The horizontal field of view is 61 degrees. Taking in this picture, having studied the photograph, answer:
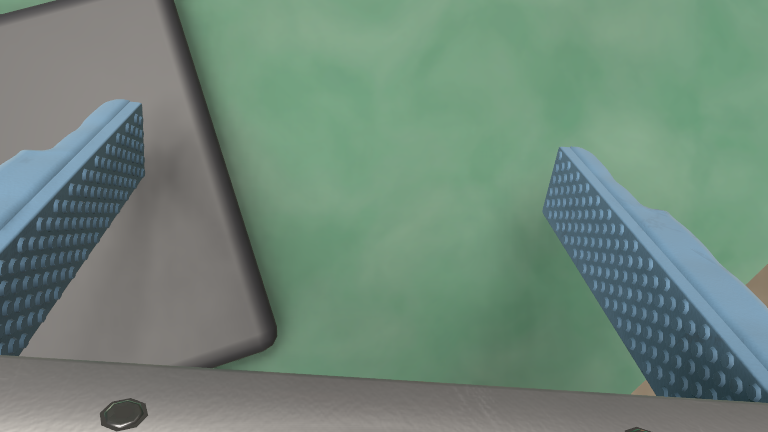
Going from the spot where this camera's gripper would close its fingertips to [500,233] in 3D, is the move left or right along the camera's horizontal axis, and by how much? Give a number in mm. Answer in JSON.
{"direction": "right", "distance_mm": 55}

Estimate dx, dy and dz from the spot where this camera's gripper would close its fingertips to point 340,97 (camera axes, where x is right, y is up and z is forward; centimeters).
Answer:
(-0.7, 2.7, 4.0)

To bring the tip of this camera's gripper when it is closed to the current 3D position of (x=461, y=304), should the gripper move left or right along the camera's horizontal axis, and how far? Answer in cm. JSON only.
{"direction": "right", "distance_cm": 3.9}

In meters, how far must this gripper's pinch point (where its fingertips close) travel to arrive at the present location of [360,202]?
0.041

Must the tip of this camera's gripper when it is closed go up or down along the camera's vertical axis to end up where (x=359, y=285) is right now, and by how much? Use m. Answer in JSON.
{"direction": "down", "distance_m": 0.044}

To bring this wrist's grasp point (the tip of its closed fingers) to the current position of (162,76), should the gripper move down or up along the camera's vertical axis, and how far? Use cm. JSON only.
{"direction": "up", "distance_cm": 3.1}

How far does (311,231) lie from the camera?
9.59 inches

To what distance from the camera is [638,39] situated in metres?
0.263

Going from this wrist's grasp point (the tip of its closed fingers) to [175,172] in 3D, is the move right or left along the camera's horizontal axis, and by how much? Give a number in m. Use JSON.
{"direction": "left", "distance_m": 0.062}

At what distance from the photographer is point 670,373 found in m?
0.134

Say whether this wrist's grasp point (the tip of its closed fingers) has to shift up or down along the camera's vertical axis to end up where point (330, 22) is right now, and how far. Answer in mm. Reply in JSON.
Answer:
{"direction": "up", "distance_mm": 56}

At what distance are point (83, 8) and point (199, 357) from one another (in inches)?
4.98

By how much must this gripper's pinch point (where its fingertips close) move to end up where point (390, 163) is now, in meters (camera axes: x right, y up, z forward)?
(0.012, 0.002, 0.041)

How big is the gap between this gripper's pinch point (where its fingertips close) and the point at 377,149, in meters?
0.042

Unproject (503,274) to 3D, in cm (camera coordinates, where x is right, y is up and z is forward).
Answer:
(4.6, -2.3, 25.1)

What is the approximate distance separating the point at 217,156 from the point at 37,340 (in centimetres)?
8.5

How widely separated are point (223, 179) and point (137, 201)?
1.17 inches

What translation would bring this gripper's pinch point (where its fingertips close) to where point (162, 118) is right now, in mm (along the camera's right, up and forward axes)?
(-67, 16, 19)

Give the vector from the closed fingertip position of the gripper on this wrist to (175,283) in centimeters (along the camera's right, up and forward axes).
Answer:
(-6.2, -4.1, 1.6)

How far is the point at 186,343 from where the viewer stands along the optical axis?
223mm
